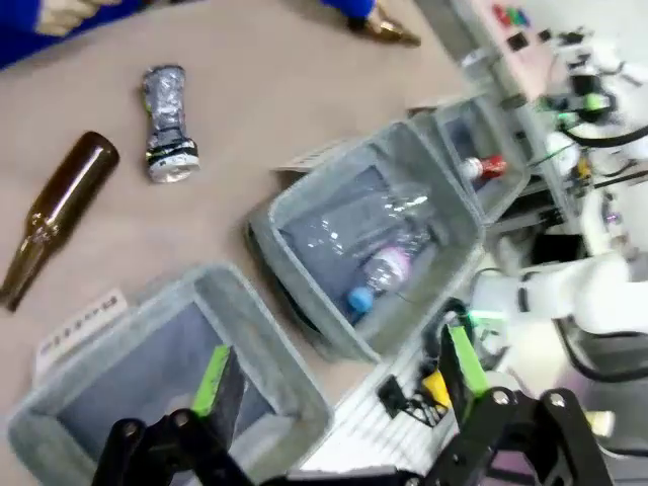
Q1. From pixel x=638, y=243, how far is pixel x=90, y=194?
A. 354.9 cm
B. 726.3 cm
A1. A

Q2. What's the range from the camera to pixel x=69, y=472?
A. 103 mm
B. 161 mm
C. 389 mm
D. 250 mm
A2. D

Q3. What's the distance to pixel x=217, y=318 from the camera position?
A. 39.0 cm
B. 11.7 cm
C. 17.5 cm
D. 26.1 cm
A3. A

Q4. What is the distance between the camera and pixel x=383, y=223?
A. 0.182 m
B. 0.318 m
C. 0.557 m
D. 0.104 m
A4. C

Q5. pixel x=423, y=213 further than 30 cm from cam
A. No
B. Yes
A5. B

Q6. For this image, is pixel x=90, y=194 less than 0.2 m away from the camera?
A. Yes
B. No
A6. B

